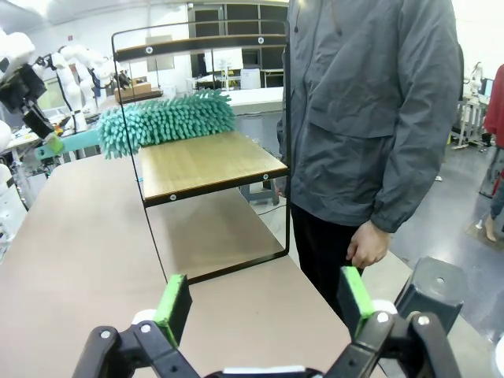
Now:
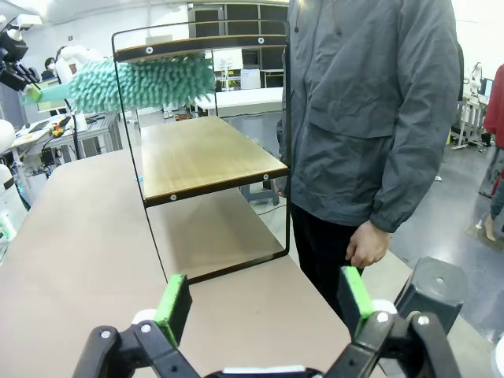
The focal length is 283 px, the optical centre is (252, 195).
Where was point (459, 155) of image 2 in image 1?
[459, 155]
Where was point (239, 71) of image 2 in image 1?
[239, 71]
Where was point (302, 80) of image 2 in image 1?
[302, 80]
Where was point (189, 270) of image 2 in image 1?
[189, 270]
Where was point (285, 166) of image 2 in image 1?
[285, 166]
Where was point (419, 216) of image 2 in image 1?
[419, 216]
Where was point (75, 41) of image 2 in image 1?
[74, 41]
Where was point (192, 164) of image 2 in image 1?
[192, 164]
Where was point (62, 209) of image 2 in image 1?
[62, 209]
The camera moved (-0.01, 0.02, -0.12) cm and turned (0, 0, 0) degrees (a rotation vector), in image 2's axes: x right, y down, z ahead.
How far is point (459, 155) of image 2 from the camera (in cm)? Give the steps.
In image 1: (459, 155)
Lens distortion: too large to triangulate
Depth ~ 291.7 cm
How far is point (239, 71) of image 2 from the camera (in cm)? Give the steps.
In image 1: (239, 71)
Lens distortion: too large to triangulate
Depth ~ 552.1 cm
